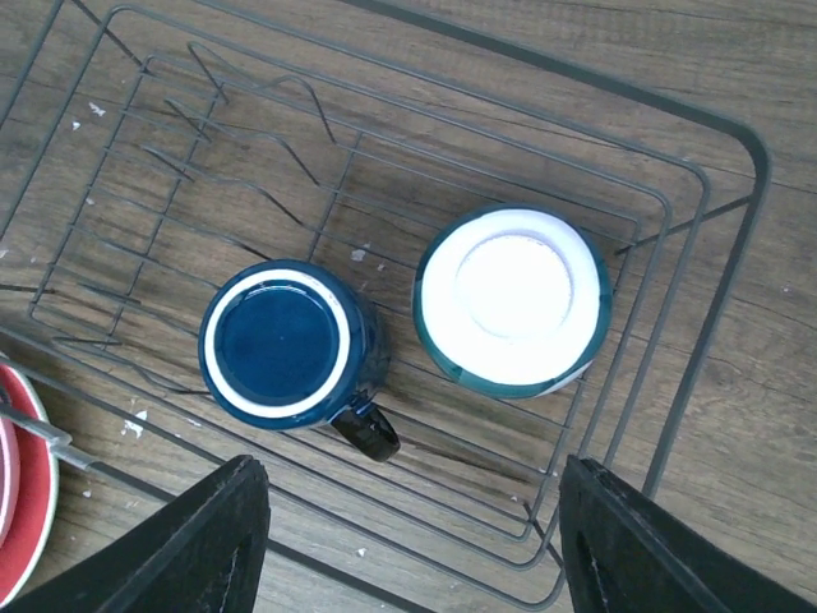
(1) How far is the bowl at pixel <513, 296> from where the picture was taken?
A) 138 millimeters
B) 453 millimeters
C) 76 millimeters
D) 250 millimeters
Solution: D
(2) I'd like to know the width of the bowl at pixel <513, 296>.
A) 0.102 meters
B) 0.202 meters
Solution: A
